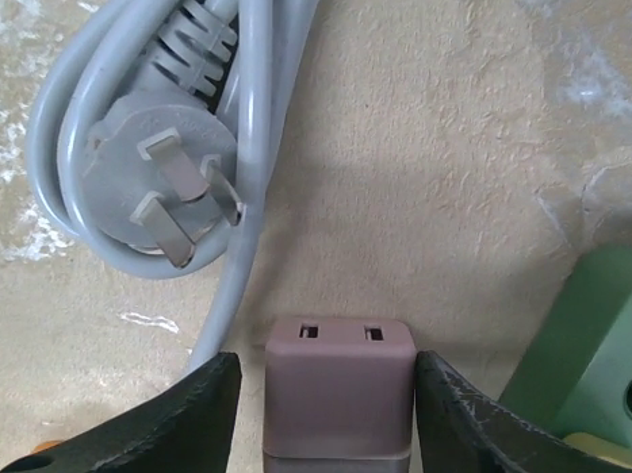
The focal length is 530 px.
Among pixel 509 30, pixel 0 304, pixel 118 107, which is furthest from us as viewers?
pixel 0 304

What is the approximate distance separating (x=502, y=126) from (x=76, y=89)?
106 mm

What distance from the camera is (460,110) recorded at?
0.145 metres

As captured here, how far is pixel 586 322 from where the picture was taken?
135mm

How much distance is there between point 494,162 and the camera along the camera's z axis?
0.147 meters

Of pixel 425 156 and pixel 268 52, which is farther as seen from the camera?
pixel 425 156

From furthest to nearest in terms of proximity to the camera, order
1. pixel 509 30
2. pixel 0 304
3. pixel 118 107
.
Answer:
pixel 0 304 → pixel 509 30 → pixel 118 107

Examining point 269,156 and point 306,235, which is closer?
point 269,156

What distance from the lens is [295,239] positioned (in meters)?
0.154

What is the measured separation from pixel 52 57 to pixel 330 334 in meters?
0.104

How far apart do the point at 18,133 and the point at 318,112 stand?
82mm

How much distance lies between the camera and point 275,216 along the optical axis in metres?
0.153

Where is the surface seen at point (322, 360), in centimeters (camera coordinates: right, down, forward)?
(0.2, 3.2, 13.4)

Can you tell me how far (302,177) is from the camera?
0.150 m

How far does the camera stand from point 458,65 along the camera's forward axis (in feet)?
0.467

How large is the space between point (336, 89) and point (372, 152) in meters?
0.019

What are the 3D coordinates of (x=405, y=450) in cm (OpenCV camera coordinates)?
(2.5, 5.9, 13.9)

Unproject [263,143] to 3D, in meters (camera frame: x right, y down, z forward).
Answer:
(-0.011, -0.020, 0.119)

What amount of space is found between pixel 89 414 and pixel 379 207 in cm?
11.2

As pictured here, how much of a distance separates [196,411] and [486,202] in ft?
0.317

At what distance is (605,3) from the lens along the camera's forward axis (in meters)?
0.138

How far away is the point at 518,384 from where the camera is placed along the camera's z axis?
15.4cm

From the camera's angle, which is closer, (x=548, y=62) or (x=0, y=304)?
(x=548, y=62)
